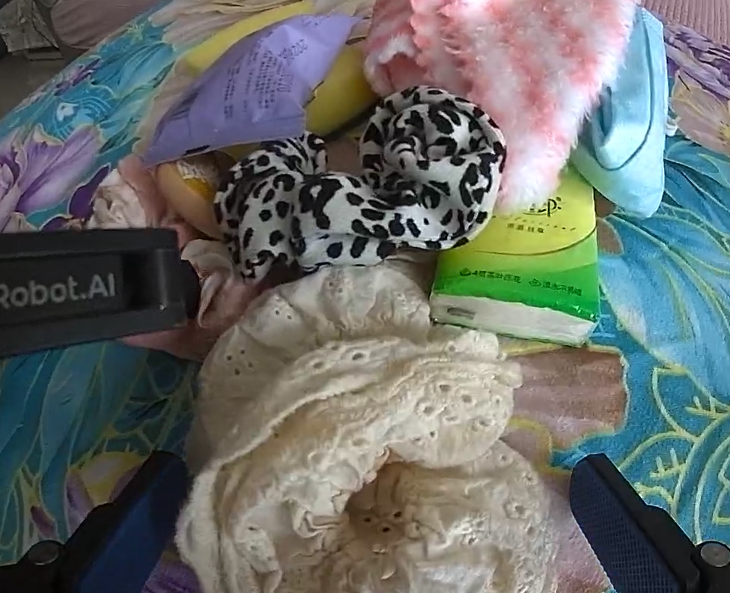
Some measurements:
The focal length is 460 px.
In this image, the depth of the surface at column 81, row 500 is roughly 12 cm.
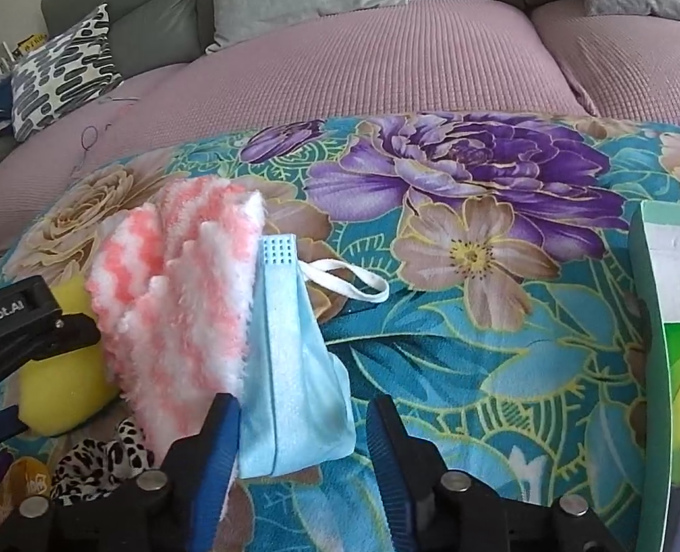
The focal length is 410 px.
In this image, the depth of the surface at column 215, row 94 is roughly 49 cm.
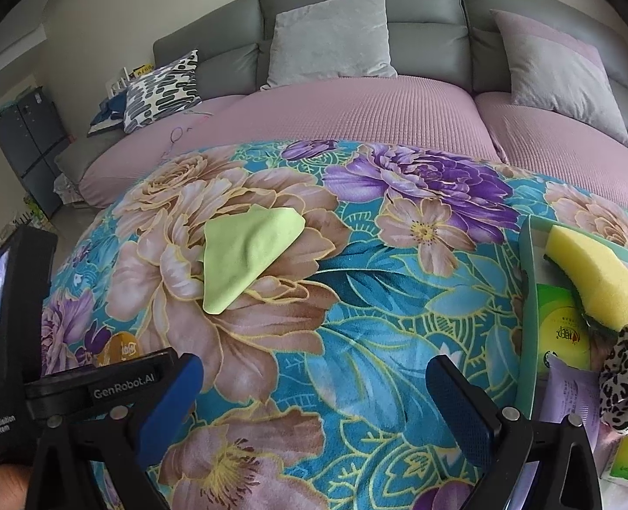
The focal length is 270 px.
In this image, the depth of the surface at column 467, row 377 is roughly 13 cm.
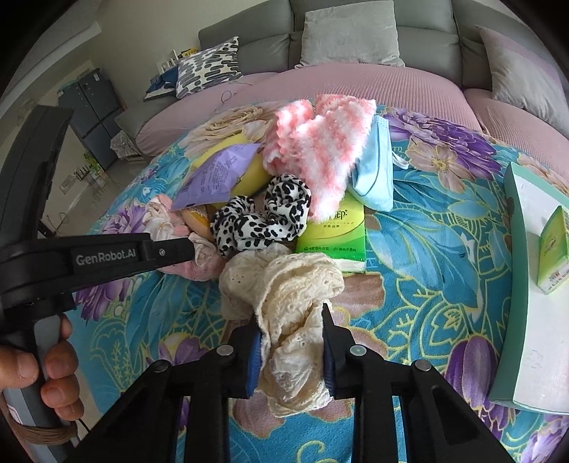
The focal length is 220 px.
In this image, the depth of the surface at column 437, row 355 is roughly 10 cm.
